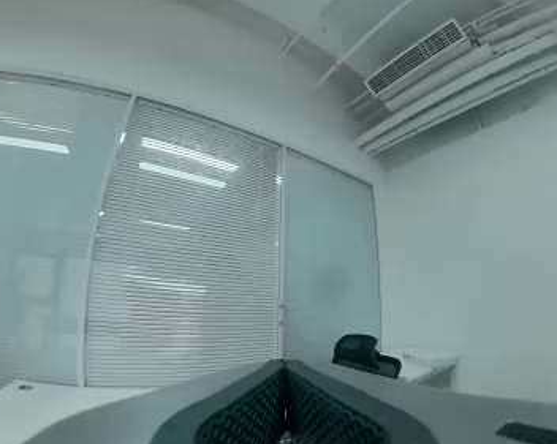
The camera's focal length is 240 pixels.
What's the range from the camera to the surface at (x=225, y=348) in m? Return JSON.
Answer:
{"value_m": 1.13}
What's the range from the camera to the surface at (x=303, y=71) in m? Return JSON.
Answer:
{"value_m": 2.07}
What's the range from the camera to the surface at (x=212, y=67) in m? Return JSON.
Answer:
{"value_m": 1.56}
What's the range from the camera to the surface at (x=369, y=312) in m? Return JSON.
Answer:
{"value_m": 1.74}
